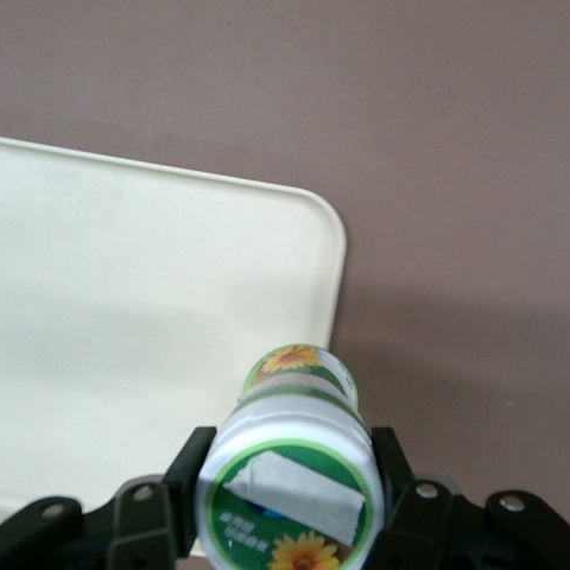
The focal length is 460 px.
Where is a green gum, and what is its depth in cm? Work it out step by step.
Position in the image: (292, 458)
Opposite edges: (206, 457), (374, 457)
Span in the image = 374 - 206 = 168 px
True span ~ 4.6 cm
Distance = focal length * true span / span in the image = 460 * 4.6 / 168 = 12.6 cm
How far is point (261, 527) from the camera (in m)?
0.123
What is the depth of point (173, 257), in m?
0.303
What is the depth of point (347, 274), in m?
0.307
